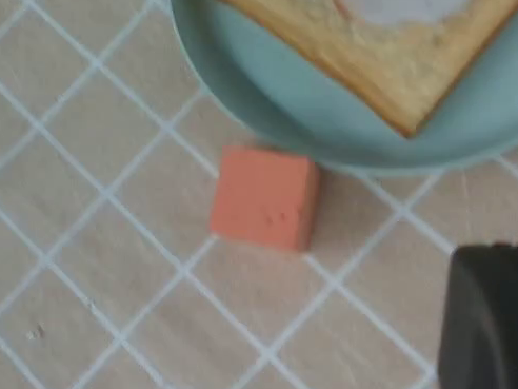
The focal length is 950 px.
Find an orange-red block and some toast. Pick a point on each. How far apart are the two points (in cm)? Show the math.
Orange-red block: at (269, 178), depth ≈ 36.7 cm
Toast: at (400, 62), depth ≈ 38.0 cm
Gap in the image plane ≈ 7.0 cm
Depth gap = 38.0 − 36.7 = 1.3 cm
Total distance = √(gap in the image plane² + depth gap²) = √(7.0² + 1.3²) = 7.1 cm
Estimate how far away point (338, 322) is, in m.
0.378
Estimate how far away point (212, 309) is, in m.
0.394
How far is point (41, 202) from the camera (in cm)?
42.7
